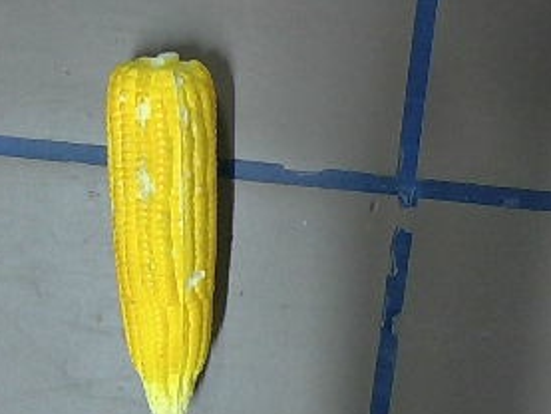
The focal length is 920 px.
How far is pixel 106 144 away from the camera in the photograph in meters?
0.461

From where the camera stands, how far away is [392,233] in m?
0.466

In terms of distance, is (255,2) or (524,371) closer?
(255,2)

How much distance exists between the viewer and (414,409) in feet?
1.593

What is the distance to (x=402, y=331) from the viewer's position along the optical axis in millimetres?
477

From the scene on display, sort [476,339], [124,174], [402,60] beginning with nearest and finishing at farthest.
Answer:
[124,174] < [402,60] < [476,339]

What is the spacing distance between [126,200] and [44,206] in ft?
0.223

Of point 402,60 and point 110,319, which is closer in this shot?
point 402,60

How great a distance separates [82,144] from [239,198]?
0.083 m

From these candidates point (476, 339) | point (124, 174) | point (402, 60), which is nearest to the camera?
point (124, 174)

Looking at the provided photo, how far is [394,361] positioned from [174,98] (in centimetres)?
18.2

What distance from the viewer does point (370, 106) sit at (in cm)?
45.3

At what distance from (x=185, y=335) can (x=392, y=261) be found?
11.1 centimetres

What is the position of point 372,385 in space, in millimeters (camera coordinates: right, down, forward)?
(51, 93, 484)

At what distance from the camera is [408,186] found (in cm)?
46.1

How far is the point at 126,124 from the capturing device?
1.355ft

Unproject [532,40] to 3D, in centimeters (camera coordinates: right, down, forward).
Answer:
(12.4, -8.0, 44.4)

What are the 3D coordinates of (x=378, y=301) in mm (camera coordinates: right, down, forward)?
(53, 48, 474)

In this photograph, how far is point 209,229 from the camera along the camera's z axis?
43.7cm

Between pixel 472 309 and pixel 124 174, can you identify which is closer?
pixel 124 174

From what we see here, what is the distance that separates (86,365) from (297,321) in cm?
11.3

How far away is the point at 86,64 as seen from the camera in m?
0.453

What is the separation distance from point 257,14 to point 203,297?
0.139 meters
